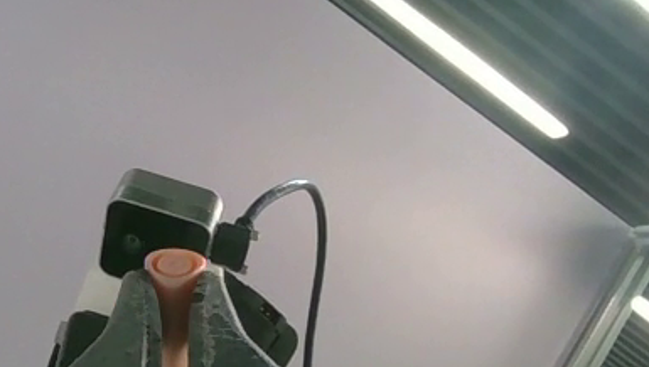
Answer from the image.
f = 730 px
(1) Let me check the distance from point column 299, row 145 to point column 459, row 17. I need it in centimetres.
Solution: I'd say 223.7 centimetres.
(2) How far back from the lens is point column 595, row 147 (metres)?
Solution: I'd say 3.117 metres.
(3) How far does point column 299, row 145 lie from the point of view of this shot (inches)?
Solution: Point column 299, row 145 sits about 33.5 inches away.
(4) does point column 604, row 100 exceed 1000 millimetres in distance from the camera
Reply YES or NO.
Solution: YES
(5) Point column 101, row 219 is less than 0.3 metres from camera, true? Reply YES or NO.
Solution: NO
